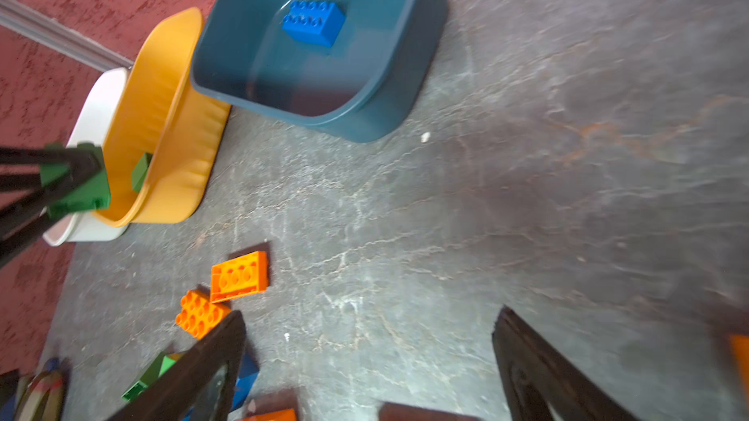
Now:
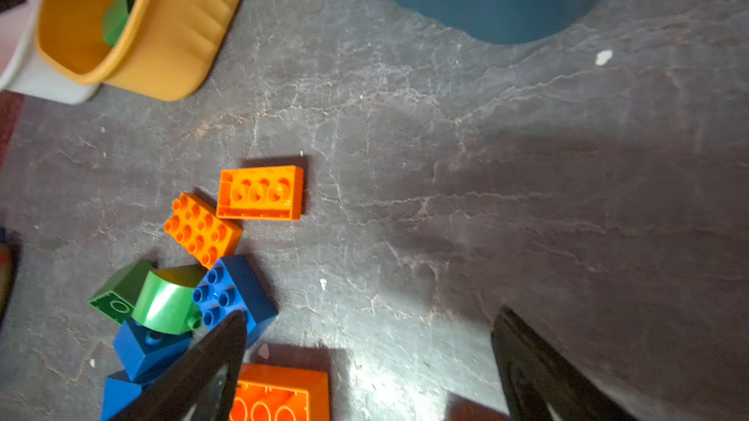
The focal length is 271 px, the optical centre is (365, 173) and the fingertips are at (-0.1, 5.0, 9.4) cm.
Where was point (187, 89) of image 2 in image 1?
[189, 211]
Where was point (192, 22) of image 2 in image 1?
[186, 166]
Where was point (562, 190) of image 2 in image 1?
[418, 228]
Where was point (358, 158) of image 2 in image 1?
[300, 235]
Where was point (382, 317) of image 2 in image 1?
[326, 352]
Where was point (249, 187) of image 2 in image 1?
[231, 274]
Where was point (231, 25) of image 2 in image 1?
[216, 159]
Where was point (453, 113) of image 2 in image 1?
[351, 190]
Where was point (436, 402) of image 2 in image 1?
[368, 410]
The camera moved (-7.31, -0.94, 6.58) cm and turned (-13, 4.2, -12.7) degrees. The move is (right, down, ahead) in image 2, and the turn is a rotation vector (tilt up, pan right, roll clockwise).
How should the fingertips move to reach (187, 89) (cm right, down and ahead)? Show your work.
In image 1: (189, 211)
Lens distortion: small
Without the rotation = (189, 211) rotated by (13, -4.2, 12.7) degrees = (160, 106)
Shift in x = 160 - 187 = -27 px
Pixels from centre = 160 - 365 = -205 px
Depth = (focal length * move right - pixels from centre * move ahead) / shift = (271 * (-7.31) - (-205) * 6.58) / (-27) = (-1981.01 - (-1348.9)) / (-27) = -632.11 / (-27) = 23.4 cm
Right of the camera ~ -15.5 cm
Down from the camera ~ -6.8 cm
From the fingertips = (right, down, depth) - fingertips = (-15.5, -6.8, 23.4) - (-0.1, 5.0, 9.4) = (-15.4, -11.8, 14.0) cm
Is that point where the fingertips would close? no
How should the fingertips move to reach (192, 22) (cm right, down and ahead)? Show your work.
In image 1: (186, 166)
Lens distortion: small, but non-square pixels can throw off triangulation
Estimated depth ~ 20.2 cm
Right of the camera ~ -13.0 cm
Down from the camera ~ -10.6 cm
From the fingertips = (right, down, depth) - fingertips = (-13.0, -10.6, 20.2) - (-0.1, 5.0, 9.4) = (-12.9, -15.6, 10.8) cm
Is that point where the fingertips would close? no
